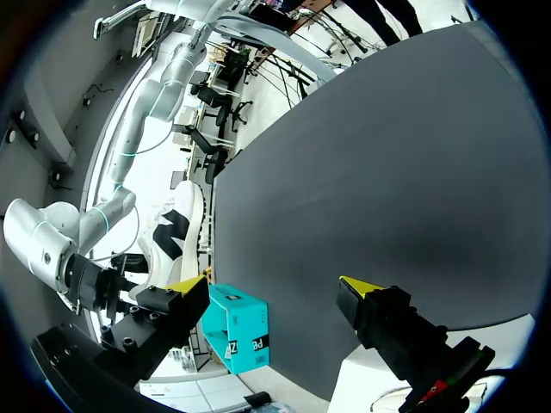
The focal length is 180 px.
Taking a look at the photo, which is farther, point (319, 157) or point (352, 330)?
point (319, 157)

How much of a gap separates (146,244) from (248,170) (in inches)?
23.90

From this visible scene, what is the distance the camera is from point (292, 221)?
0.535 meters

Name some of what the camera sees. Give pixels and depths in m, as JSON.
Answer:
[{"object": "teal shoebox", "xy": [240, 330], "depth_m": 0.502}]

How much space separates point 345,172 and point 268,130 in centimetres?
44.2

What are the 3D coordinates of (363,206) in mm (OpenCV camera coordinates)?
(191, -9, 353)

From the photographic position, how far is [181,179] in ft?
9.525

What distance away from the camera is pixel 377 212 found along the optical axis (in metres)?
0.326

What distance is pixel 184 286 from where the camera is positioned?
0.083 metres

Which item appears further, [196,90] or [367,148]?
[196,90]

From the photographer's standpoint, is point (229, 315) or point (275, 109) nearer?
point (229, 315)

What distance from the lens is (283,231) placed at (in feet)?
1.845

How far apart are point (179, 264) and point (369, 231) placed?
360 mm

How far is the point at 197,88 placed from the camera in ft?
8.282

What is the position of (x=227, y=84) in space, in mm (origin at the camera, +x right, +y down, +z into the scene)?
(-1248, -3413, 3941)

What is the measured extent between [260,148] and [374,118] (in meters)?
0.507

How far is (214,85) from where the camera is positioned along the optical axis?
3533 mm

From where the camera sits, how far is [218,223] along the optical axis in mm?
1076
